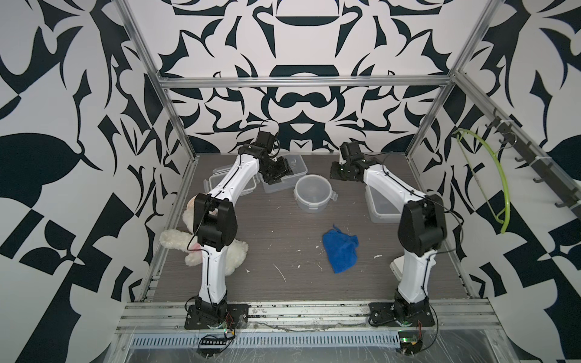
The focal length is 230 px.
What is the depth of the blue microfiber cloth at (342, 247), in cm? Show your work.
Edge pixels: (336, 227), (349, 267)
True span ≈ 16.3 cm
Apparent span = √((349 - 336)² + (267 - 227)²) = 42 px
Distance = focal length × true span / apparent span = 230 × 16.3 / 42 = 89.3 cm
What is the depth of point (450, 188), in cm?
96.4
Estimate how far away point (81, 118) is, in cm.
60.9
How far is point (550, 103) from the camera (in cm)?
60.0
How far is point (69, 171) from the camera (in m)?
0.575
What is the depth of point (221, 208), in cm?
53.1
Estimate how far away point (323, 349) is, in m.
0.700
